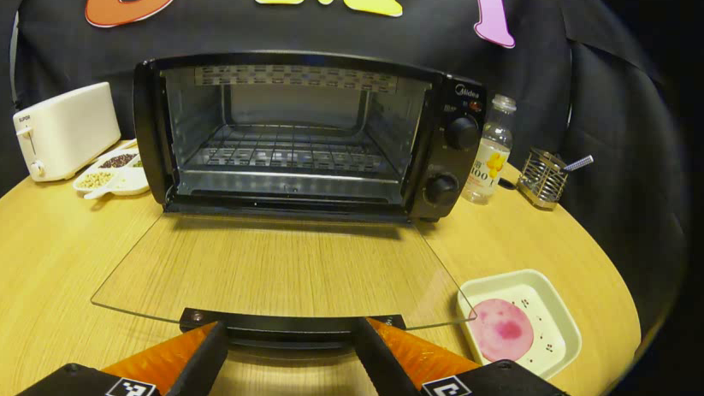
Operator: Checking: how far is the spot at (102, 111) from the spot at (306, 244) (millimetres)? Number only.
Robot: 497
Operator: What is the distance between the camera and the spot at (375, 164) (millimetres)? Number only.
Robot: 317
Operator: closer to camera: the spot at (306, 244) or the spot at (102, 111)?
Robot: spot at (306, 244)
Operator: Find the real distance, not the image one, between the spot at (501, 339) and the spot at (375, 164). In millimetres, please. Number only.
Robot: 246
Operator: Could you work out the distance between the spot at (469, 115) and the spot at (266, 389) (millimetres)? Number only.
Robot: 290
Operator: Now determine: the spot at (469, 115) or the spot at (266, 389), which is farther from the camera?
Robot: spot at (469, 115)
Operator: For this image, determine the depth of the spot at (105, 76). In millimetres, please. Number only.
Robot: 361
